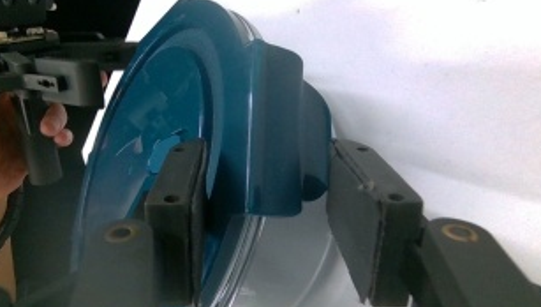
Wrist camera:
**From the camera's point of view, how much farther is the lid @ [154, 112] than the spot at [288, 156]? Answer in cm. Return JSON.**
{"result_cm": 8.4}

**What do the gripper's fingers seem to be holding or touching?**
The blue tab on the lid's edge

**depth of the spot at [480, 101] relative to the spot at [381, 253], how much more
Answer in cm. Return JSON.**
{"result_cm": 5.5}

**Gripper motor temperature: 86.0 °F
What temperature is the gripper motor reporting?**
86.0 °F

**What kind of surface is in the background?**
A plain white surface

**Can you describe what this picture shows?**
A close-up from a gripper camera shows dark gripper fingers around the edge of a round, clear container with a blue lid, with a white surface behind it and part of a hand and a black device at the left.

